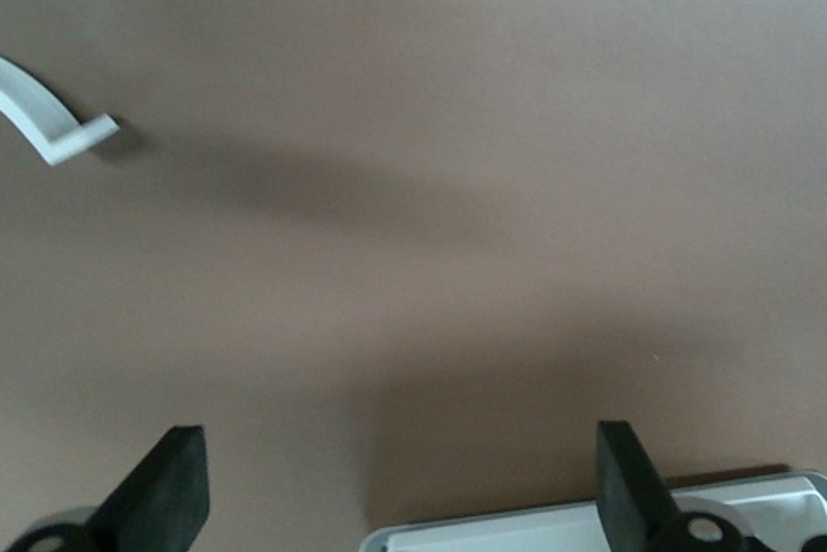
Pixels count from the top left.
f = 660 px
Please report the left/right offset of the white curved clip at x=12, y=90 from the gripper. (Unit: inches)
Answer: 7.2 inches left, more or less.
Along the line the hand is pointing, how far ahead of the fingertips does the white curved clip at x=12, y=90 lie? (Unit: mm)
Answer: The white curved clip at x=12, y=90: 134 millimetres.
